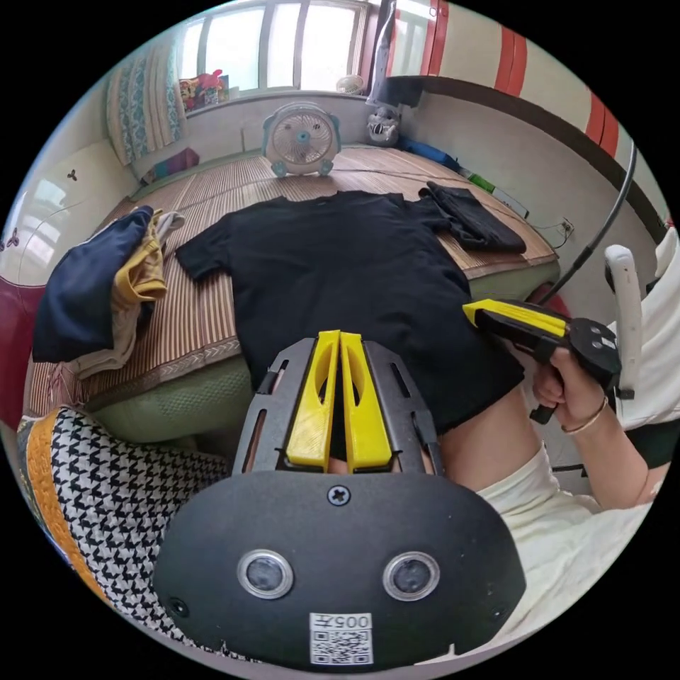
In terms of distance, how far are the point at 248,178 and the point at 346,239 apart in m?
0.80

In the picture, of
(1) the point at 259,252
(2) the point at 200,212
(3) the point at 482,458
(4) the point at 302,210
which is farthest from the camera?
(2) the point at 200,212

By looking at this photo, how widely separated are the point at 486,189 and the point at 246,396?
6.544ft

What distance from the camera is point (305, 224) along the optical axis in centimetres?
40.9

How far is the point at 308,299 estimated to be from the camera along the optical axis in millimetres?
314

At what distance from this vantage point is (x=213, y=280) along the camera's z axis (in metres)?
0.37

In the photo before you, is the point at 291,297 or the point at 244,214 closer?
the point at 291,297

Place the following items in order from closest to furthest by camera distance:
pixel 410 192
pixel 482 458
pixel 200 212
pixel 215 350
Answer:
pixel 482 458, pixel 215 350, pixel 200 212, pixel 410 192

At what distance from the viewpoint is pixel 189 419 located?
29.3cm

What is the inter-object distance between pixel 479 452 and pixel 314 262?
421 millimetres

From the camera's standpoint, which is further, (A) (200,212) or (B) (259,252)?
(A) (200,212)

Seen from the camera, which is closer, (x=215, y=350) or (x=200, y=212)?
(x=215, y=350)

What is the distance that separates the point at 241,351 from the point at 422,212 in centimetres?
63.3

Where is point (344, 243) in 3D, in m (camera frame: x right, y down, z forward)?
(0.006, -0.205, 0.380)

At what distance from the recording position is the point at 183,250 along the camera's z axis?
40.2 cm

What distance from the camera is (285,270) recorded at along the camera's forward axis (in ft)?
1.12

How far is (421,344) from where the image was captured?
0.27m

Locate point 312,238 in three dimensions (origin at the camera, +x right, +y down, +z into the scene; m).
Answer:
(-0.061, -0.221, 0.384)

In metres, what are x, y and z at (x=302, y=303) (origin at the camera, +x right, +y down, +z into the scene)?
(-0.062, -0.063, 0.310)

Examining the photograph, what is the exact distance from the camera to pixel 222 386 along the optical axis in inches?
12.06

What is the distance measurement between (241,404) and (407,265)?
1.333 ft

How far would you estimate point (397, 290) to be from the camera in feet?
1.05

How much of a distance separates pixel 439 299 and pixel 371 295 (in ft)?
0.37
